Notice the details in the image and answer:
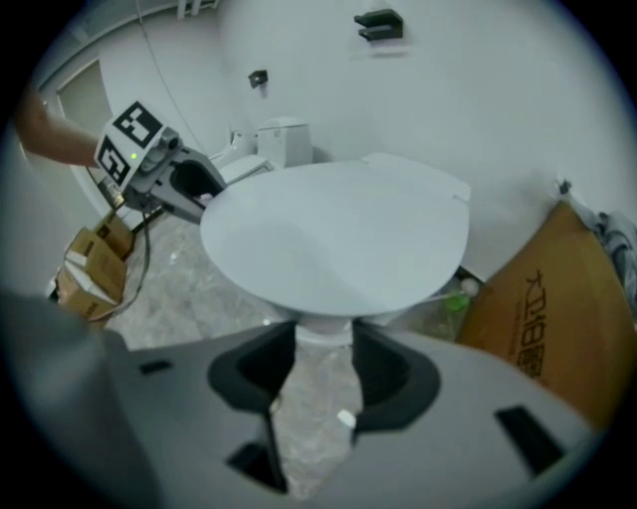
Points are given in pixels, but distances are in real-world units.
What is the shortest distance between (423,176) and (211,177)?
1.868ft

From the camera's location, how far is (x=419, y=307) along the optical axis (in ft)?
2.013

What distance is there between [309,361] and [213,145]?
2624 mm

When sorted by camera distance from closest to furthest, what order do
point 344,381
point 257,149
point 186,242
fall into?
point 344,381 → point 186,242 → point 257,149

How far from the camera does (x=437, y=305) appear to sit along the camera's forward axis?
603 millimetres

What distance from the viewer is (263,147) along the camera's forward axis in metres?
0.861

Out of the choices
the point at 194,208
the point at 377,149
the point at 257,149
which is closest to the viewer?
the point at 194,208

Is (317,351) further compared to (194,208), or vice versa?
(317,351)

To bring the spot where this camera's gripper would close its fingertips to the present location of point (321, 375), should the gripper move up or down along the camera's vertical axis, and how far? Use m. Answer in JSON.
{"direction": "down", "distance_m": 0.434}

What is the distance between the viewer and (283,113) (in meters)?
0.964

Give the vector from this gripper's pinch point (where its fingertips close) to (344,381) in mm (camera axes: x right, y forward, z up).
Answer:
(95, 355, -449)

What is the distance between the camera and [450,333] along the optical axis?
1.675 feet

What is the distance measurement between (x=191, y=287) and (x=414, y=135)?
1.482m

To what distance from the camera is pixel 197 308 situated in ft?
2.262

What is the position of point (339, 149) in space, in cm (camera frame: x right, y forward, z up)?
(11.3, 83.3, 63.4)

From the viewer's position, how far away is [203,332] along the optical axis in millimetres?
603

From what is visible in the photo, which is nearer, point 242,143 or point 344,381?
point 344,381

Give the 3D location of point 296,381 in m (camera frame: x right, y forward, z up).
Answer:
(-0.101, 0.472, -0.515)

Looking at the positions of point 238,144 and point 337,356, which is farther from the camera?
point 238,144

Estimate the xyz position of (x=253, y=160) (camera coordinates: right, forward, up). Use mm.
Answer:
(-405, 763, 533)

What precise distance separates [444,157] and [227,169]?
1.126 m

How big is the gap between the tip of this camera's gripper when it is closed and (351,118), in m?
0.944

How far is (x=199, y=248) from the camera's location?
101.8 centimetres

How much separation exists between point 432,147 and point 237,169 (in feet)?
3.174

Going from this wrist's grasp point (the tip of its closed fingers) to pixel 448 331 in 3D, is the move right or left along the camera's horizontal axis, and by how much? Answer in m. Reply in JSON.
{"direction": "right", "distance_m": 0.593}

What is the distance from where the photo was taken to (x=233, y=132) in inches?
47.48

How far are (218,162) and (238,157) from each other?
0.219 metres
